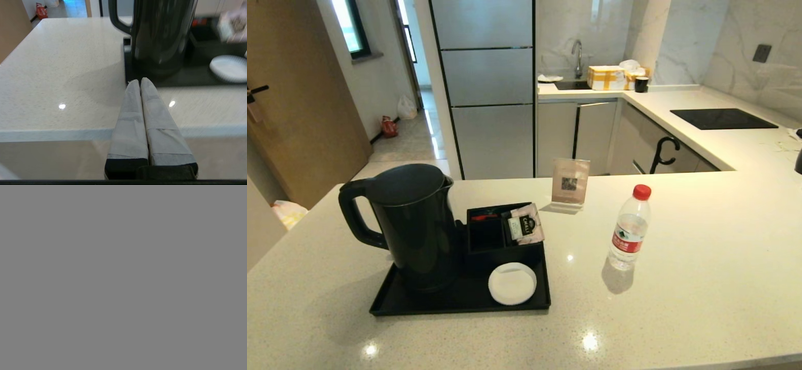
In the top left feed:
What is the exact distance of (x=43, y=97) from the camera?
390mm

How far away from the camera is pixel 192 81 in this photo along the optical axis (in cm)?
40.7

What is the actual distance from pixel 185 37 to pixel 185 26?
0.091 feet

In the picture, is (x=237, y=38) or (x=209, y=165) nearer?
(x=237, y=38)

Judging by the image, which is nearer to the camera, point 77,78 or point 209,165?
point 77,78

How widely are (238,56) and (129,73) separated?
30.8 cm

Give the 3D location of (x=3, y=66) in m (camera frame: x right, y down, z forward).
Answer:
(-0.347, -0.076, 0.483)

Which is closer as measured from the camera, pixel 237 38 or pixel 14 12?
pixel 237 38

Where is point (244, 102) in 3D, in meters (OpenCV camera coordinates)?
(0.273, 0.024, 0.371)

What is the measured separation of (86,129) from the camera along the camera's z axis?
1.074ft

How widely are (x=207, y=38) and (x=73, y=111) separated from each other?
1.356ft

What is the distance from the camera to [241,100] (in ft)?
1.236

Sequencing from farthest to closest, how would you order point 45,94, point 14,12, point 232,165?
point 14,12
point 232,165
point 45,94

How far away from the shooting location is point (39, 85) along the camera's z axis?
0.423 m

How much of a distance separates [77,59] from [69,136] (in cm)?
25.9

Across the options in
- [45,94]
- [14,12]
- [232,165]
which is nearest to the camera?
[45,94]

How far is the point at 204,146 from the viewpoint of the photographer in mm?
1181

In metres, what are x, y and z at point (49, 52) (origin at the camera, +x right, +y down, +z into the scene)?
(-0.238, -0.129, 0.539)

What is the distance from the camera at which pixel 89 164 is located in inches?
41.73

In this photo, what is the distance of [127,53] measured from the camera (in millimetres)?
488

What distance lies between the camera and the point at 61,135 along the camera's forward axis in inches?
13.03

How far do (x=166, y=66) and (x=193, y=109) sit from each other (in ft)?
0.379

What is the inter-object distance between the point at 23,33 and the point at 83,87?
1804 millimetres
